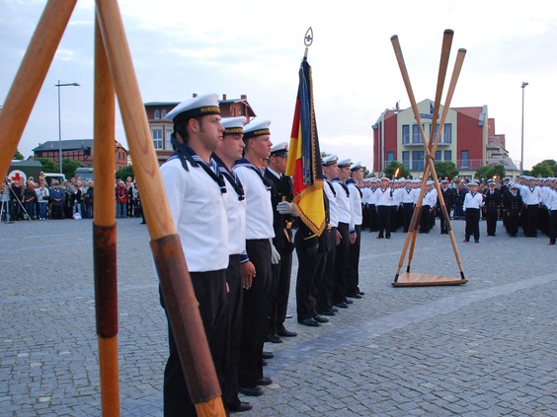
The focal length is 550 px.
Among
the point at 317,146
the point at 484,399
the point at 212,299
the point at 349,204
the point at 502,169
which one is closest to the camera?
the point at 212,299

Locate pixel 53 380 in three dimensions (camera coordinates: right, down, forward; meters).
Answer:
(-1.92, 1.47, 4.72)

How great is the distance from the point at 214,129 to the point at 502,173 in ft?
146

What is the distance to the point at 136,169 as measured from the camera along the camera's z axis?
1362 mm

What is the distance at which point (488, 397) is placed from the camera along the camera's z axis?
442 cm

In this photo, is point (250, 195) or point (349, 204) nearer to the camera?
point (250, 195)

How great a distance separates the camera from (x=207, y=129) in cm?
345

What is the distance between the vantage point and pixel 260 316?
491cm

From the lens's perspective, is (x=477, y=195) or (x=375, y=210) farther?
(x=375, y=210)

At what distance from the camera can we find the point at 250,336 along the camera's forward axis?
4.81 metres

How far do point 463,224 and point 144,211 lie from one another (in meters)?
25.4

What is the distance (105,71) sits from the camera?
1.68m

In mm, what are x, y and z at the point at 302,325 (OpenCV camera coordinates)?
(307, 1494, 7032)

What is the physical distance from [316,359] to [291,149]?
2.40 metres

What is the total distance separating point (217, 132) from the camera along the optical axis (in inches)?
137

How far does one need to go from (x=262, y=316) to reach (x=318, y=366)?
0.83 metres

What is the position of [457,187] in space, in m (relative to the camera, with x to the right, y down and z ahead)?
(9.22, -1.07, 28.49)

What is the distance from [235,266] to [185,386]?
119cm

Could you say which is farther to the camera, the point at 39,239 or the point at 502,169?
the point at 502,169

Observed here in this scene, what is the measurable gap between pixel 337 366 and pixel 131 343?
2194mm

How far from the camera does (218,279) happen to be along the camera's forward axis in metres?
3.41

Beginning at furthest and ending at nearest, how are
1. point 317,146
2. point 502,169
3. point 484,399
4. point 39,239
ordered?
point 502,169
point 39,239
point 317,146
point 484,399

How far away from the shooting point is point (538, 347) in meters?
5.85
